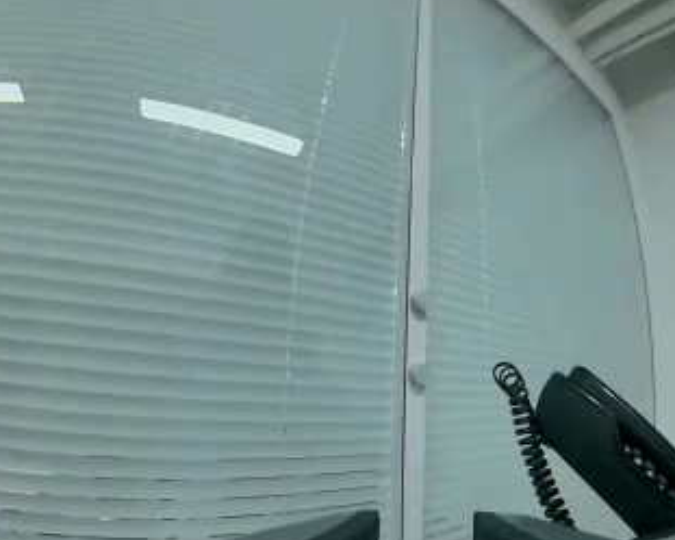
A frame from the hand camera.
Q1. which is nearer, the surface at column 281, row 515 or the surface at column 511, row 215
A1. The surface at column 281, row 515

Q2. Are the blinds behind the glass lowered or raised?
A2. Lowered

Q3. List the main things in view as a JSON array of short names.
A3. ["window blinds", "glass panels", "white vertical frame", "black telephone", "coiled cord", "gripper fingers"]

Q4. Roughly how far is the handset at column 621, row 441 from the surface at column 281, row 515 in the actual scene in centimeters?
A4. ~36.6 cm

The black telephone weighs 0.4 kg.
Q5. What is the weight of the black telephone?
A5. 0.4 kg

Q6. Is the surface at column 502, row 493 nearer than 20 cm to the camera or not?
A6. No

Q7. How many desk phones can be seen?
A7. One

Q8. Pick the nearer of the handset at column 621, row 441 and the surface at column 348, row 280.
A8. The handset at column 621, row 441

